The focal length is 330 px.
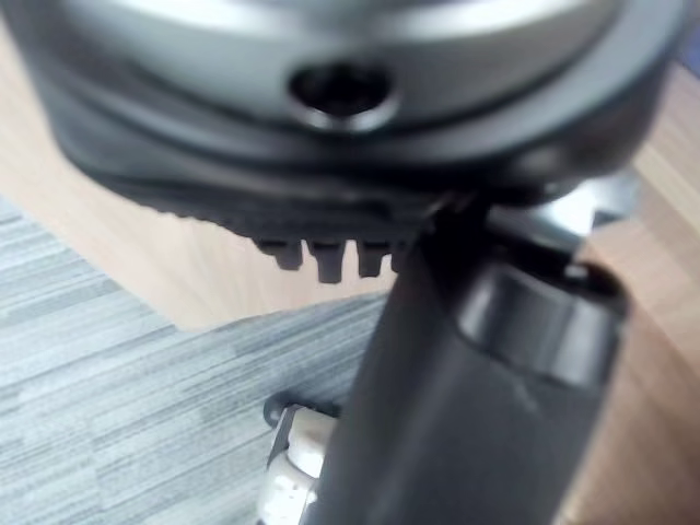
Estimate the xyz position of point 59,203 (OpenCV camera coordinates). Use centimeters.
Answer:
(-21.5, -5.7, 22.4)

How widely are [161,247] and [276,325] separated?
30.3 centimetres

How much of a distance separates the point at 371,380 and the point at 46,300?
727mm

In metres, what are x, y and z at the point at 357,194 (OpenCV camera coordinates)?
(-0.002, -0.016, 0.057)

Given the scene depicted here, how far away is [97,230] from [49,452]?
1.427 ft

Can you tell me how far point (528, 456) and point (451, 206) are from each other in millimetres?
49

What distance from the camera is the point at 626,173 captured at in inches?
2.47

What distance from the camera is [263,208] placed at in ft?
0.20

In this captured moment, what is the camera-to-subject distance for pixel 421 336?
62 millimetres

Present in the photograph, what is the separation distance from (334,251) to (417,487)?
0.08 metres

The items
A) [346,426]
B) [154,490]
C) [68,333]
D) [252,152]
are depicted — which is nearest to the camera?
[252,152]

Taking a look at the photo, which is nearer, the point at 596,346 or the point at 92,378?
the point at 596,346

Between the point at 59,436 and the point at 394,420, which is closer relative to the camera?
the point at 394,420

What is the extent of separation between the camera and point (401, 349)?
0.218ft

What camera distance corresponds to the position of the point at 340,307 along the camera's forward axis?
0.61 metres

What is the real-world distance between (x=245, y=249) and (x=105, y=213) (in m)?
0.12

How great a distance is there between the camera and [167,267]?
13.17 inches

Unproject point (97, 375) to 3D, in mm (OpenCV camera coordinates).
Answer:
(-427, 144, 516)

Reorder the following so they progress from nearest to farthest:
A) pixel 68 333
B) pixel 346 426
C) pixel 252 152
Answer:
pixel 252 152, pixel 346 426, pixel 68 333

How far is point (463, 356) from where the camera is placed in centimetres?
5.6

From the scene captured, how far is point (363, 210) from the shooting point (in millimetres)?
62

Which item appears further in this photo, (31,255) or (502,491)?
(31,255)

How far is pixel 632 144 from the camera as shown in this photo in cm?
6.1
